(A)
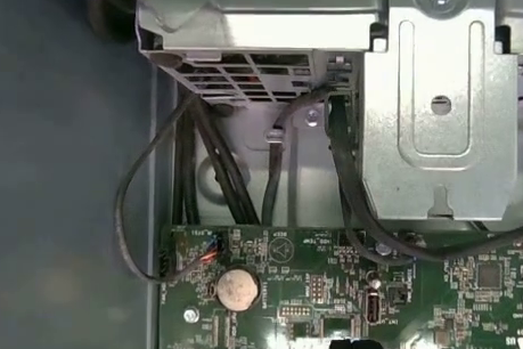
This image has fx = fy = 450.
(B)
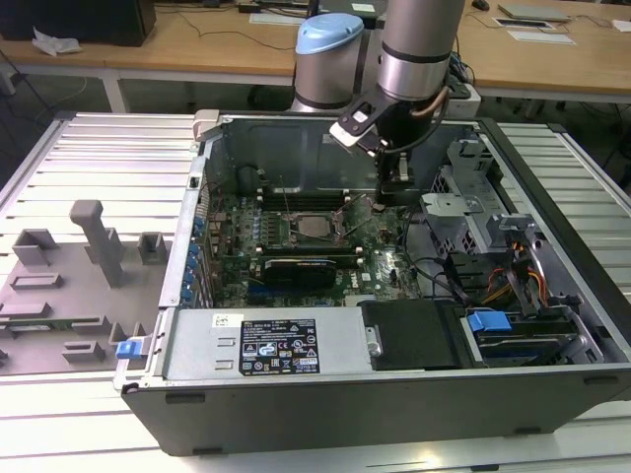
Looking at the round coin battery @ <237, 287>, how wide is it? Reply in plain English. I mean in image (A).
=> The round coin battery @ <237, 287> is approximately 0.021 metres in width.
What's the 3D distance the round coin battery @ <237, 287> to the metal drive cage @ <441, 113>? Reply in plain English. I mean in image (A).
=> Measured point to point, the round coin battery @ <237, 287> and the metal drive cage @ <441, 113> are 0.130 metres apart.
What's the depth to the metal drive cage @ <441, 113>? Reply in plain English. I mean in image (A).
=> The photo places the metal drive cage @ <441, 113> at a depth of 0.143 metres.
